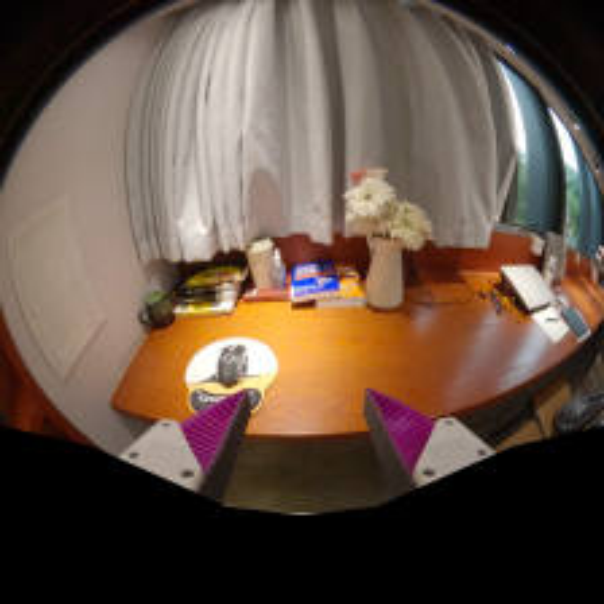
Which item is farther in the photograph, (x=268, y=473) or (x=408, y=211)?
(x=268, y=473)

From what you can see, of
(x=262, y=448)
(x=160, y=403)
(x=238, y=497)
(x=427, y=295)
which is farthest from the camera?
(x=262, y=448)

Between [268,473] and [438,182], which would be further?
[268,473]

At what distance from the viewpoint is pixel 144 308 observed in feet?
2.129

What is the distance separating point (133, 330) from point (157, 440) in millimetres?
693

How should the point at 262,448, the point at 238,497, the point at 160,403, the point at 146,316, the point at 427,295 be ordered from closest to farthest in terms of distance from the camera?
the point at 160,403 → the point at 146,316 → the point at 427,295 → the point at 238,497 → the point at 262,448

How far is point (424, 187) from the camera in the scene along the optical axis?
626 millimetres

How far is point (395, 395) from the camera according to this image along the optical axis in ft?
1.434

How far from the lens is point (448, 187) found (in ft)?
1.810

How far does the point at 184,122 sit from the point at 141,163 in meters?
0.198

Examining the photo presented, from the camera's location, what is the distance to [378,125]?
1.661ft

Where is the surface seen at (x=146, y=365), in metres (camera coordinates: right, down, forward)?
(-0.440, 0.181, 0.542)

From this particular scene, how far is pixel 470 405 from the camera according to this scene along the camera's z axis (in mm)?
370

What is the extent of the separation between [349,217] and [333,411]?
469mm

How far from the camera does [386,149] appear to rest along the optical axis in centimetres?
61.6

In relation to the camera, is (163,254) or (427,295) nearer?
(163,254)

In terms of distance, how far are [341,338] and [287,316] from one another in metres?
0.178

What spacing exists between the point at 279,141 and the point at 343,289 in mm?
489

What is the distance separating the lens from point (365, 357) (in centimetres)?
53.5

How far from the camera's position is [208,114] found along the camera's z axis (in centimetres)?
43.1

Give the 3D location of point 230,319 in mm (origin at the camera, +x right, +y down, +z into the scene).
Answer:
(-220, 56, 699)

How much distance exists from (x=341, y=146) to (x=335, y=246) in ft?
1.182

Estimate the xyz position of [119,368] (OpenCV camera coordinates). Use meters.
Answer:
(-0.532, 0.195, 0.508)
